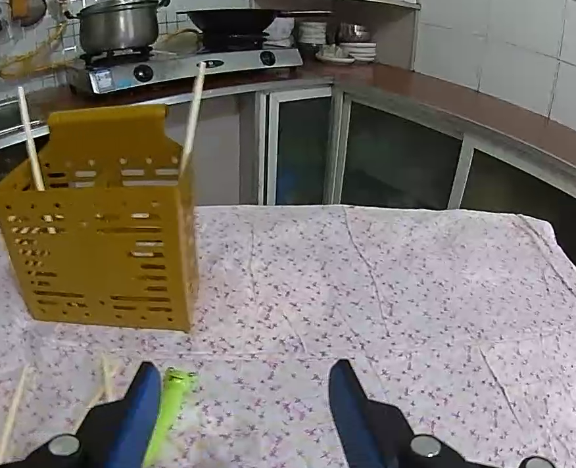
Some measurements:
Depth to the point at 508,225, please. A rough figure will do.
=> ~51 cm
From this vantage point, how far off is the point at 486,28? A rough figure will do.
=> ~135 cm
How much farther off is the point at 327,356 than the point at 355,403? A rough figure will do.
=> ~21 cm
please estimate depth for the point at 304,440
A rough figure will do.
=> ~24 cm
